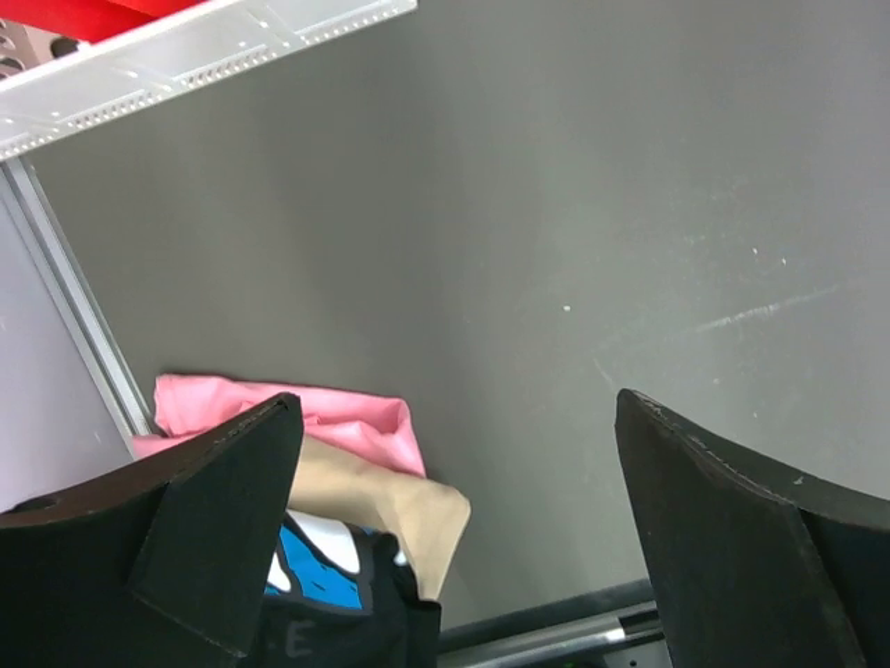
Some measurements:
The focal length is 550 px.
how much to nudge the hand left or right for the pink cloth near (366,425)
Answer in a sentence.
Answer:
The side offset from the fingertips to the pink cloth near (366,425) works out to 2.4 inches left.
How much farther forward along the tool axis is the pink cloth near (366,425) than the fingertips? Answer in a sentence.
Answer:
The gripper's remaining advance to be level with the pink cloth near (366,425) is 4.5 inches.
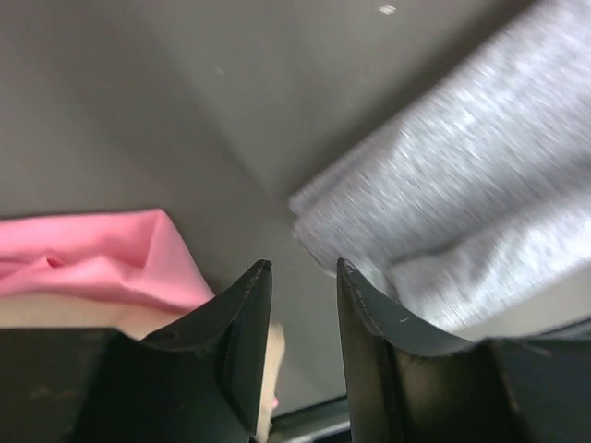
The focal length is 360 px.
how much to nudge the hand left or right for the pink cloth near (130,257)
Answer in a sentence.
Answer:
The side offset from the fingertips to the pink cloth near (130,257) works out to 3.3 inches left.
How much farther forward along the tool axis is the pink cloth near (130,257) than the fingertips? Answer in a sentence.
Answer:
The gripper's remaining advance to be level with the pink cloth near (130,257) is 0.7 inches.
